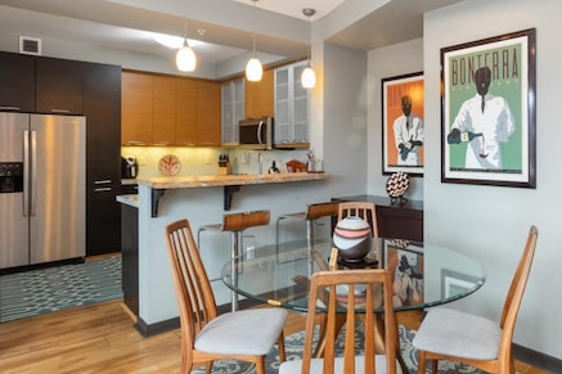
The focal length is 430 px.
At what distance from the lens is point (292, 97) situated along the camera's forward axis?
489 cm

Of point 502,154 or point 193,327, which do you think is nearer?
point 193,327

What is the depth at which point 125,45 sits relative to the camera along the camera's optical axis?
5.83 m

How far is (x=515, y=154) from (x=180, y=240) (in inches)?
83.3

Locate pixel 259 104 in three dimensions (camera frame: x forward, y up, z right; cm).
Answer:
(563, 106, -26)

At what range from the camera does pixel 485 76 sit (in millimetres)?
2791

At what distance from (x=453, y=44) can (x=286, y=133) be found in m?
2.37

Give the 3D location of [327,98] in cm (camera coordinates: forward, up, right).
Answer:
(421, 87, 46)

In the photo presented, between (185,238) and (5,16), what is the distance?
153 inches

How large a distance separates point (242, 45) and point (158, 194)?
1872mm

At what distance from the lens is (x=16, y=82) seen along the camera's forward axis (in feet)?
17.2

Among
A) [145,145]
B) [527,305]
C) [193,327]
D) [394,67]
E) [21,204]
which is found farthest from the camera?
[145,145]

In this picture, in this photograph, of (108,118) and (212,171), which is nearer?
(108,118)

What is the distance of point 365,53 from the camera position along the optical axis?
4.47 m

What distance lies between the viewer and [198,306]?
2.22 metres

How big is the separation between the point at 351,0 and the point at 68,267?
4.34 m

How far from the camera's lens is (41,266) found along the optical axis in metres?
5.37

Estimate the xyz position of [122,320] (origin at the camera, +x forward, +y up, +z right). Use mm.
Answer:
(3629, -1077, -1254)

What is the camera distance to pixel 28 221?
526 cm

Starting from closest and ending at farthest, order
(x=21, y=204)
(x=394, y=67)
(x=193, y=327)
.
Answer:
(x=193, y=327) < (x=394, y=67) < (x=21, y=204)

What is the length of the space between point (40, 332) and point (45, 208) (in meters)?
2.26

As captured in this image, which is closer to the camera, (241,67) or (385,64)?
(385,64)

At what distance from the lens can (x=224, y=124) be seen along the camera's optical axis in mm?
6667
